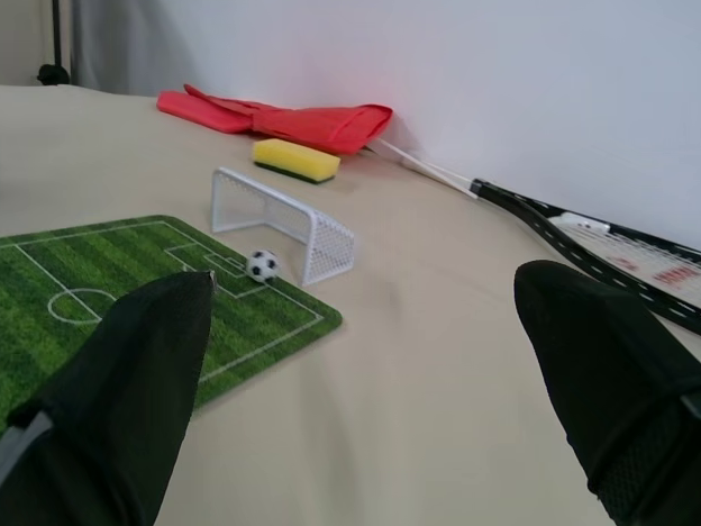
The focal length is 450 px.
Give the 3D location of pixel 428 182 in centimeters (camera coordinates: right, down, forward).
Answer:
(12.1, -12.6, 69.3)

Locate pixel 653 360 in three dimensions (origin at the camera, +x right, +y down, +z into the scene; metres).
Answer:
(0.043, 0.014, 0.063)

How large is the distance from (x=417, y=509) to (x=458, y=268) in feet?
0.837

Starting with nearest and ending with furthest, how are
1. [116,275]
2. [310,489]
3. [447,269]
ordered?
[310,489] → [116,275] → [447,269]

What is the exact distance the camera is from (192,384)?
86 mm

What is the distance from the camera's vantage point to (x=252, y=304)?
26.6cm

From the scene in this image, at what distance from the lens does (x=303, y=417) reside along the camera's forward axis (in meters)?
0.191

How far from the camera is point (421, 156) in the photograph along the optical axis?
789mm

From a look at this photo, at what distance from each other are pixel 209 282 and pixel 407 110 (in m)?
0.757

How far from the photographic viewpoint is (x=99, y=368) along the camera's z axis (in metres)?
0.060

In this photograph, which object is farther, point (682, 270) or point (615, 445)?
point (682, 270)

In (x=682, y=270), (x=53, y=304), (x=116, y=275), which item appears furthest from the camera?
(x=682, y=270)

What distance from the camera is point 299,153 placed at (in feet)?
1.834

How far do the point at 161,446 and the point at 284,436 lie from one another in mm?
116

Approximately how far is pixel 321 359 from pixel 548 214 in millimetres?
493

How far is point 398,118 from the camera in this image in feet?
2.635

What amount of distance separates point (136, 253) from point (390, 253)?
0.202m

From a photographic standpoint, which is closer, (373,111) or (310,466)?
(310,466)

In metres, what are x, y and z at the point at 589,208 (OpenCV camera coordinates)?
(0.353, -0.081, 0.653)

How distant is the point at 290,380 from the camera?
211mm

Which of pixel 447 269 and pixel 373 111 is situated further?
pixel 373 111

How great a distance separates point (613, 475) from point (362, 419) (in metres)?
0.138

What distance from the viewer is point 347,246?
0.329 m
